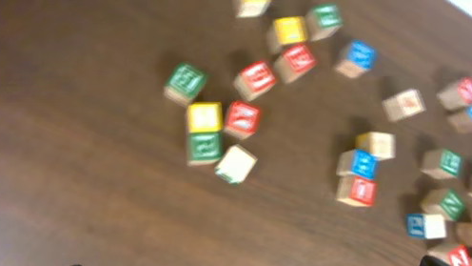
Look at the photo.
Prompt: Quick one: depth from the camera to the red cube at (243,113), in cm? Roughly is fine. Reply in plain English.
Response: The red cube at (243,113) lies at roughly 34 centimetres from the camera.

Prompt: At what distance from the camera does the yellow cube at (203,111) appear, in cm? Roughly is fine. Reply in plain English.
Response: From the viewpoint of this photo, the yellow cube at (203,111) is 33 centimetres away.

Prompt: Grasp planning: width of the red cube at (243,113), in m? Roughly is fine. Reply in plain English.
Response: The real-world width of the red cube at (243,113) is close to 0.03 metres.

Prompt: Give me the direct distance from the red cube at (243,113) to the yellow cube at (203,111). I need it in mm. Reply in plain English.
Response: A string stretched from the red cube at (243,113) to the yellow cube at (203,111) would measure 44 millimetres.

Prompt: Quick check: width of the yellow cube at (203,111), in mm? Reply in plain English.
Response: The physical width of the yellow cube at (203,111) comes out to 35 millimetres.

